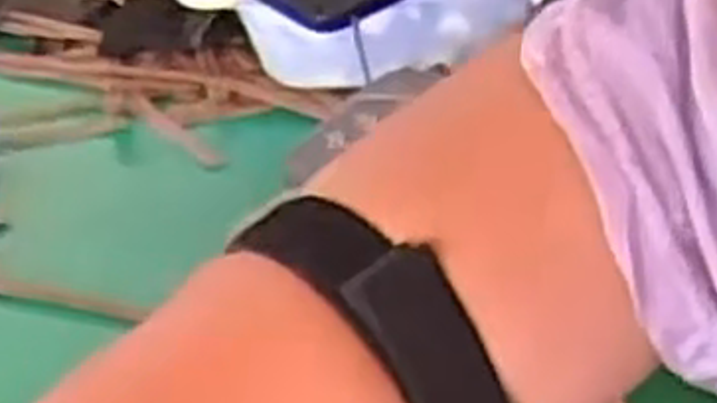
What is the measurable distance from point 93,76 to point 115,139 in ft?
0.243

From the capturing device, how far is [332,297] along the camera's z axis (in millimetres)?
315

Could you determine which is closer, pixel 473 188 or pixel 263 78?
pixel 473 188

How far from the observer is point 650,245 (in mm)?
330

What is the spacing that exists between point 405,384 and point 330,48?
48.2 centimetres

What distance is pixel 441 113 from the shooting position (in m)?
0.361

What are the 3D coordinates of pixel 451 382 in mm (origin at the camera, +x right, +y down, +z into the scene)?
(21, 41, 327)

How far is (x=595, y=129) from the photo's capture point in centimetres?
33.2

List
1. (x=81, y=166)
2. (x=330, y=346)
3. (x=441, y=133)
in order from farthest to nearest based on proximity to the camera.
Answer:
(x=81, y=166) > (x=441, y=133) > (x=330, y=346)

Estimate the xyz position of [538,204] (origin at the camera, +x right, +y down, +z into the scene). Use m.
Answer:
(0.041, 0.001, 0.327)

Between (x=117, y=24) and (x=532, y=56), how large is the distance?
0.594m

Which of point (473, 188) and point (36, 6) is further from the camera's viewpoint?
point (36, 6)

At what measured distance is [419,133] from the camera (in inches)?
14.15

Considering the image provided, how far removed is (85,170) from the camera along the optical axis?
800mm

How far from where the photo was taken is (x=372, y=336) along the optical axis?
316mm

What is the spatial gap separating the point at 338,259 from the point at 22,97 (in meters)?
0.582

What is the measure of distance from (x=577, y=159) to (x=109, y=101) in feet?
1.838

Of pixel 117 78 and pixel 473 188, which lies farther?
pixel 117 78

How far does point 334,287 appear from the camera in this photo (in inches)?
12.42

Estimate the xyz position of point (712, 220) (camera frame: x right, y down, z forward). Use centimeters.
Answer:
(8.1, 0.4, 32.9)

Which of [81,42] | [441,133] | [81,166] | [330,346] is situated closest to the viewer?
[330,346]

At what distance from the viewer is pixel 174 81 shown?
0.851m

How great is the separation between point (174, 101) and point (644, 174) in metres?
0.544
